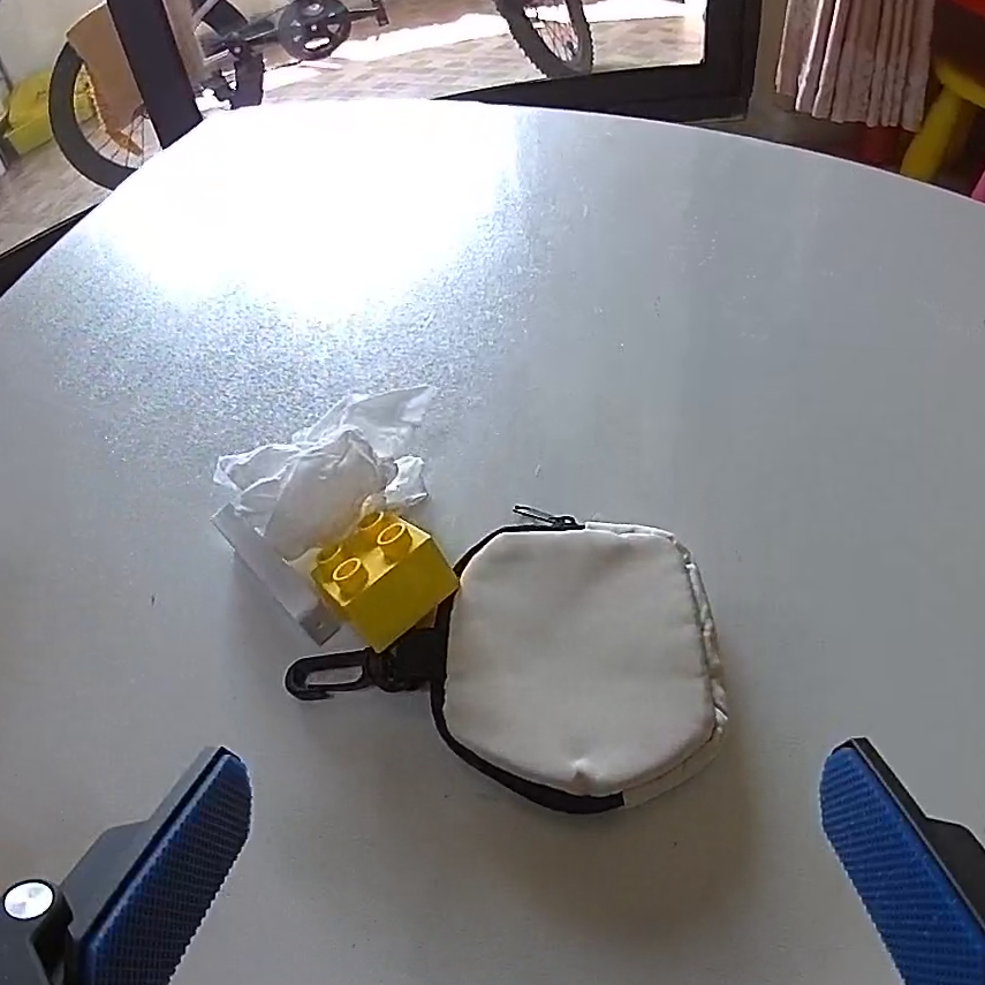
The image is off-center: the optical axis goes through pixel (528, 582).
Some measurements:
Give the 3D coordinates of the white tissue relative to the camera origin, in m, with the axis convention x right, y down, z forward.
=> (-0.069, -0.020, 0.206)
